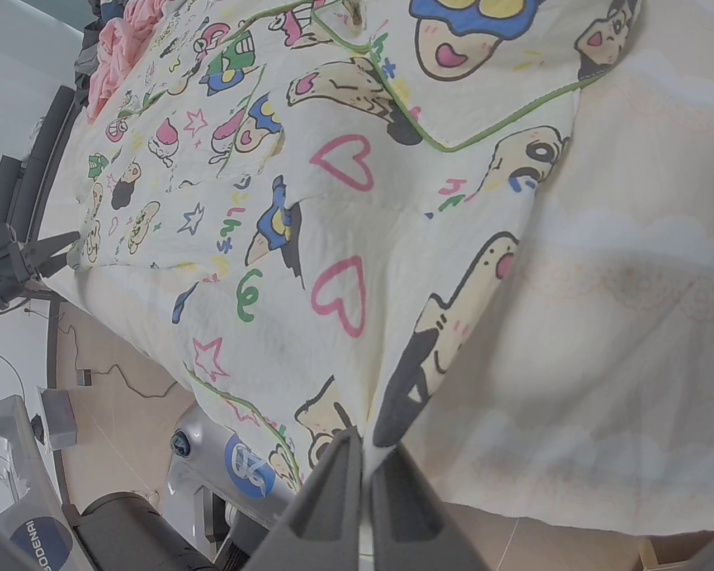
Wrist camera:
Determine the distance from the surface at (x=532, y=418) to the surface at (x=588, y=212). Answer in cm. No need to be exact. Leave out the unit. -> 7
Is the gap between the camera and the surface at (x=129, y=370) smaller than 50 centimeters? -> No.
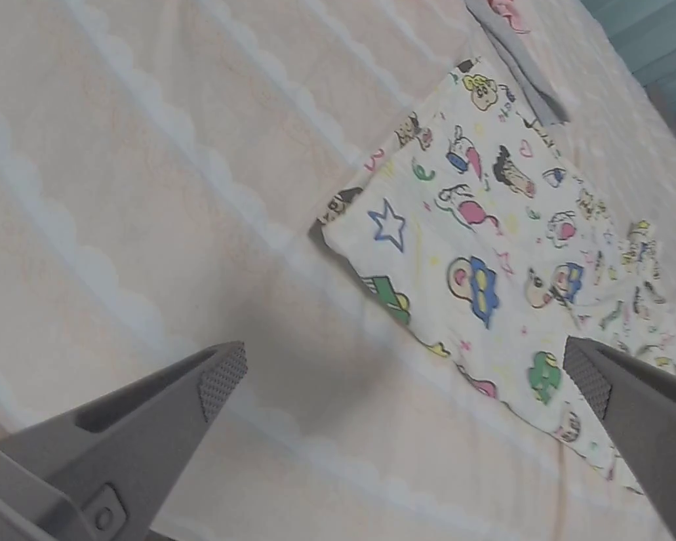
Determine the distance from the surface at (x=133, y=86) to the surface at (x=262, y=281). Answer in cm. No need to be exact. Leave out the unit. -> 13
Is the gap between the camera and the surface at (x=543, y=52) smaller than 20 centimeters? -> No.
